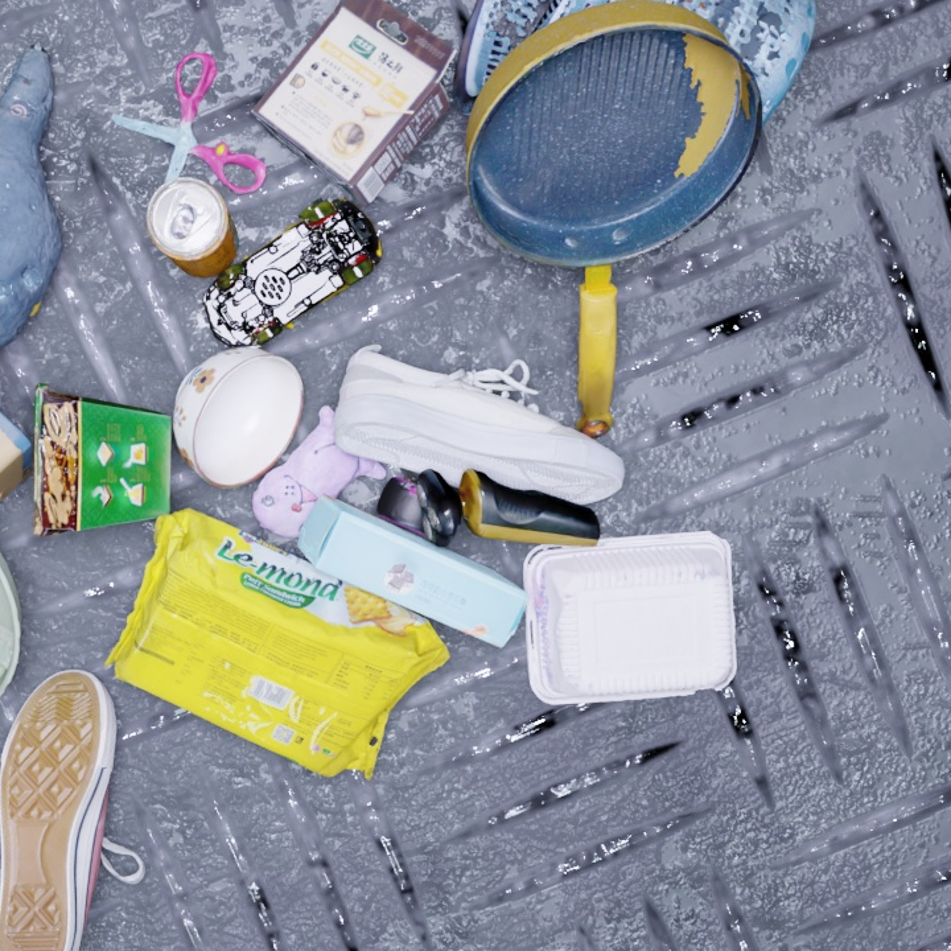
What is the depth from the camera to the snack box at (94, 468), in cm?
95.3
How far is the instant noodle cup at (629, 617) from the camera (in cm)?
98.7
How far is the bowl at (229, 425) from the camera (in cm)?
95.6
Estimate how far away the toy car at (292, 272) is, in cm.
96.8
